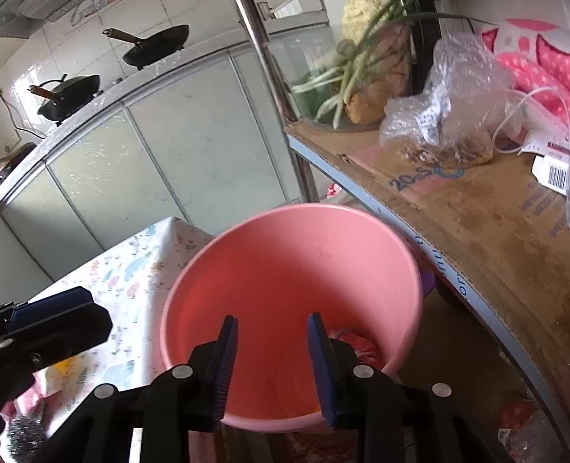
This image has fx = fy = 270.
[request] what is distance of the point at (196, 210) to the camera
Report lengths in centimeters.
[reply] 100.7
[request] what is distance of the point at (330, 182) to the camera
Report lengths in centimeters.
[reply] 112.3
[request] what is distance of the point at (168, 360) to the camera
Report lengths in centimeters.
[reply] 17.9
[request] what is distance of the point at (324, 48) to the camera
Report lengths in centimeters.
[reply] 28.7
